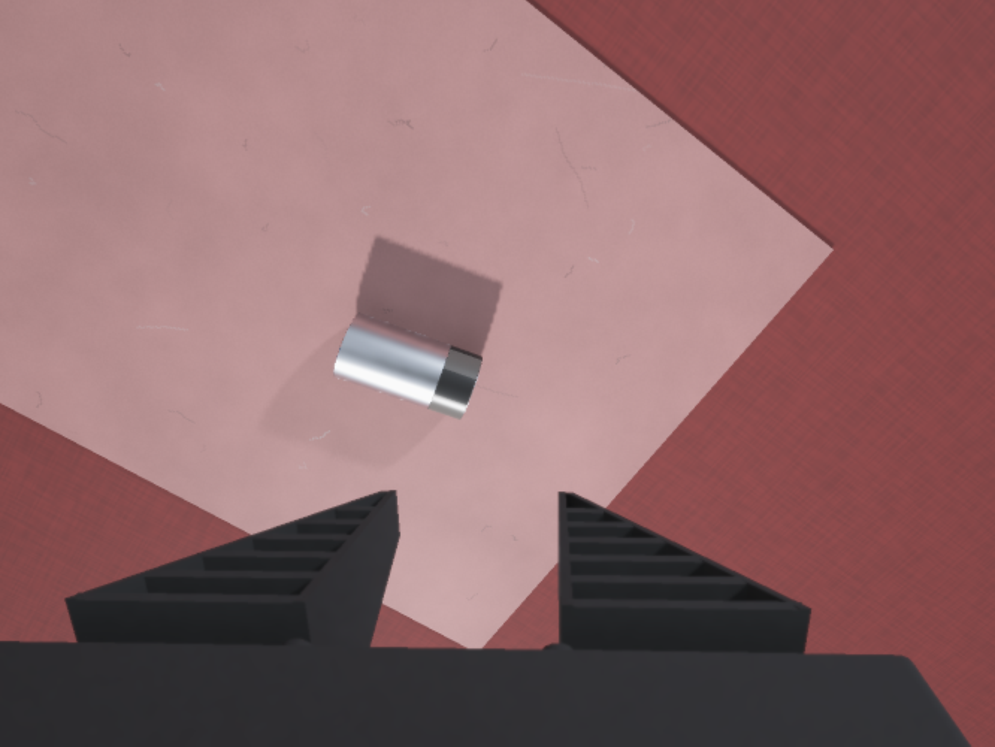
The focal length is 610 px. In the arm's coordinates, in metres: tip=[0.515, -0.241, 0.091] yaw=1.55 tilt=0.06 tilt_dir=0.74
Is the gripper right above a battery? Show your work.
Battery: pixel (407, 366)
Going straight down, the gripper lands at: (500, 336)
Gap right in the picture ≈ -0.033 m
Gap up in the picture ≈ -0.003 m
Picture right, in the arm's axes = (cos(yaw), sin(yaw)) = (cos(1.55), sin(1.55)) = (0.021, 1.000)
Picture up, in the arm's axes = (-sin(yaw), cos(yaw)) = (-1.000, 0.021)
Move = gap right · picture right + gap up · picture up = -0.033 · (0.021, 1.000) + (-0.003) · (-1.000, 0.021) = (0.002, -0.033) m
New position = tip + move = (0.515, -0.241) + (0.002, -0.033) = (0.517, -0.274) m
Length of the move = √(0.002² + (-0.033)²) = 0.033 m
Lined up (within 0.02 m)? 0.033 ≥ 0.02, so no
